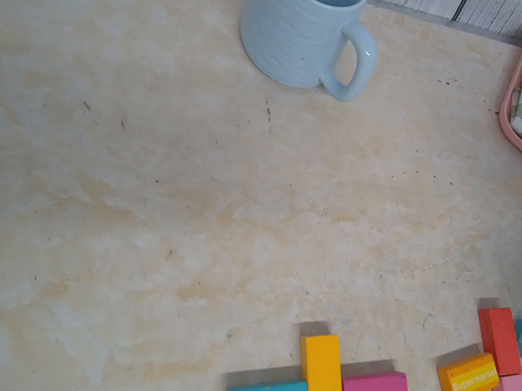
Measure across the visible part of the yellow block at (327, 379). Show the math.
Real span ≈ 2.9 cm
Edges: (305, 381), (341, 378)
Span in the image = sqrt((341 - 305)^2 + (381 - 378)^2) = 36 px
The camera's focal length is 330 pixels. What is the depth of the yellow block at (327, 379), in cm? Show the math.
Distance = focal length * real span / span in the image = 330 * 2.9 / 36 = 26.6 cm
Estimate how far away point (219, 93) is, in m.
0.30
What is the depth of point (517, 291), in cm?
36.3
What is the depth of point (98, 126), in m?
0.26
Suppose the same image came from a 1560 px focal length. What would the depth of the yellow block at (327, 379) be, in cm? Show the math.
Distance = focal length * real span / span in the image = 1560 * 2.9 / 36 = 125.7 cm
